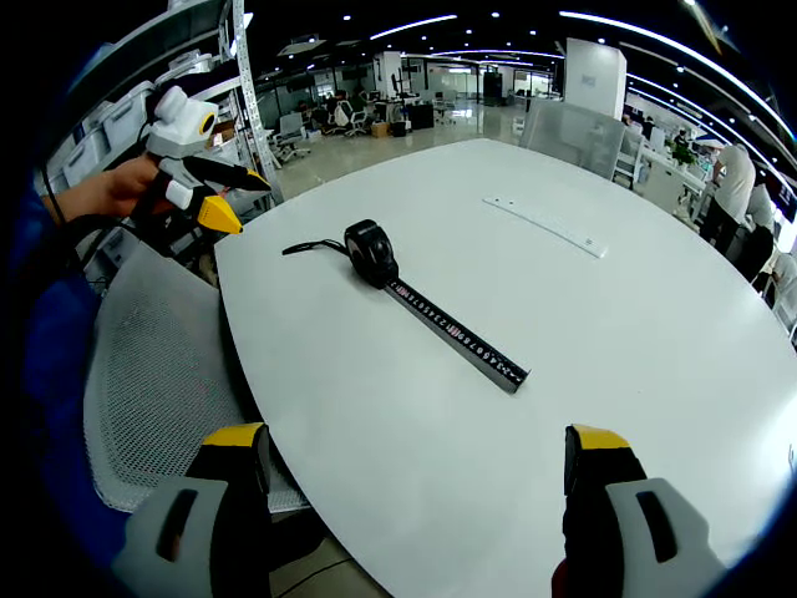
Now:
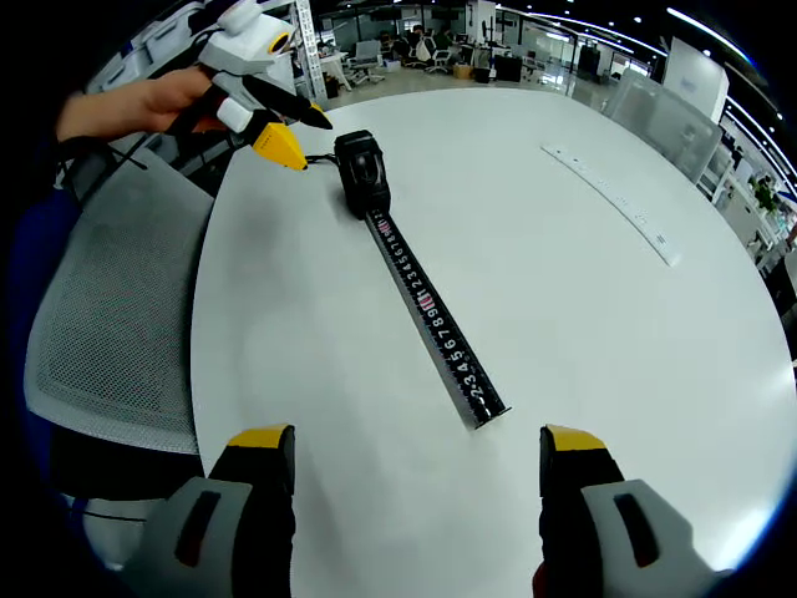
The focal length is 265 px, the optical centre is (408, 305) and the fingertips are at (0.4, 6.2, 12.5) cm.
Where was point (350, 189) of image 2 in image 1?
[364, 267]
